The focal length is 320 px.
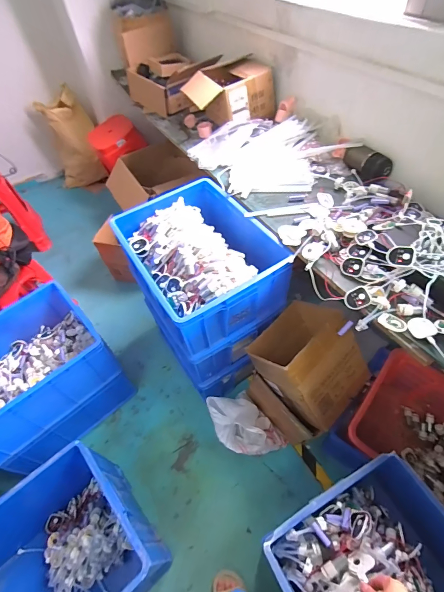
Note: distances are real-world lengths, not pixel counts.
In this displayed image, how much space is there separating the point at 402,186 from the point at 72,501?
5.324 feet

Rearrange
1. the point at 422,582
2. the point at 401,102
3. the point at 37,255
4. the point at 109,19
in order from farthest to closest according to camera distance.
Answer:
the point at 37,255, the point at 109,19, the point at 401,102, the point at 422,582

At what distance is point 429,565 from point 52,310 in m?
1.548

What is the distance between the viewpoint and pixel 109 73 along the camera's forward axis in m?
2.018

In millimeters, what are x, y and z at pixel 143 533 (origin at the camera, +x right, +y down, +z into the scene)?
(-275, 827, 1115)

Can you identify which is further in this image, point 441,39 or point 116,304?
point 116,304

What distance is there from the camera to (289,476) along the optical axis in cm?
122.4

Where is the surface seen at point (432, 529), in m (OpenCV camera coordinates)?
(0.545, 0.604, 0.832)

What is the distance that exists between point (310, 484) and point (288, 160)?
122.7cm

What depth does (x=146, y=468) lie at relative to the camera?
4.397 feet

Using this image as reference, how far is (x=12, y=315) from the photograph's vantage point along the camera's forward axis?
132.1cm

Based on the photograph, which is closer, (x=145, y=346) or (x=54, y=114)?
(x=145, y=346)

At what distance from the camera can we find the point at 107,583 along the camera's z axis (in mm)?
1090

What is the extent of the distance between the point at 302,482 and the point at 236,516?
10.79 inches

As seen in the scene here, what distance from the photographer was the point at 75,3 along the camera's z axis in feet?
5.674

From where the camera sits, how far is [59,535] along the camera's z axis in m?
1.164

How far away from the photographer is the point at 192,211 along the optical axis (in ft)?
3.820

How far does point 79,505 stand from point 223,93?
169.2 cm

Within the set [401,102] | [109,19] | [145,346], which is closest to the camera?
[401,102]

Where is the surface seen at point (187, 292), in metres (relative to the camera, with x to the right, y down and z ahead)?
(-0.103, -0.010, 0.967)

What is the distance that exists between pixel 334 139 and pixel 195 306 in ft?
2.885

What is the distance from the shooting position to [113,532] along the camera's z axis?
1.086 m
